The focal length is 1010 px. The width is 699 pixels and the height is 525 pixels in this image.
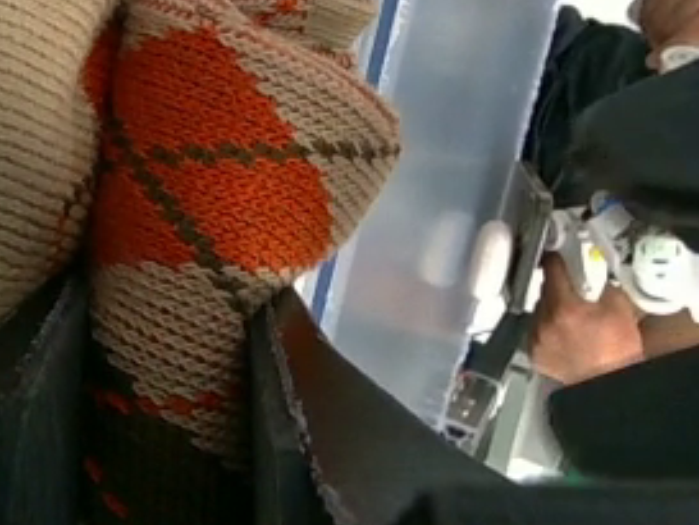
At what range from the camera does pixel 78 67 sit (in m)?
0.12

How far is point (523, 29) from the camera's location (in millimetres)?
586

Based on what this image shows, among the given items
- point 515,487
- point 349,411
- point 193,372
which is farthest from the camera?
point 193,372

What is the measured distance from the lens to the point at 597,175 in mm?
106

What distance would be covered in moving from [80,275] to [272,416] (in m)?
0.05

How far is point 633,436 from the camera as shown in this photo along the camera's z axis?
0.450 ft

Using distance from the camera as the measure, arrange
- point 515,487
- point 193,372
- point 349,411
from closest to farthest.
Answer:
point 515,487 < point 349,411 < point 193,372

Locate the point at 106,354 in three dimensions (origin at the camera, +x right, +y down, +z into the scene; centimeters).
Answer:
(-3.0, 1.1, 12.2)

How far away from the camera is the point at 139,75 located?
0.395ft

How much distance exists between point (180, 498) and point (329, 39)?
63 mm

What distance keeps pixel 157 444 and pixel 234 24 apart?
0.05 metres

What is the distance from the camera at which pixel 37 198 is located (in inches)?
4.43

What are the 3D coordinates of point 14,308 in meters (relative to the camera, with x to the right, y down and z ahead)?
(-0.040, 0.006, 0.115)

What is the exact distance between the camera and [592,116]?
10.8 centimetres

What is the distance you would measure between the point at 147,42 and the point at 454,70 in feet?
1.00

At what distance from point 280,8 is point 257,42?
1.1cm

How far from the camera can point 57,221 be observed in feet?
0.38

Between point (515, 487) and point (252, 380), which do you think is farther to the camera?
point (252, 380)

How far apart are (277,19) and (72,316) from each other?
47mm

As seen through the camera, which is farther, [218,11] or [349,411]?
[218,11]

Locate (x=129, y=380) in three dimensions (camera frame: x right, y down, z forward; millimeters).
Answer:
(-27, 14, 121)

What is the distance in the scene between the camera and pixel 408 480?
0.08m
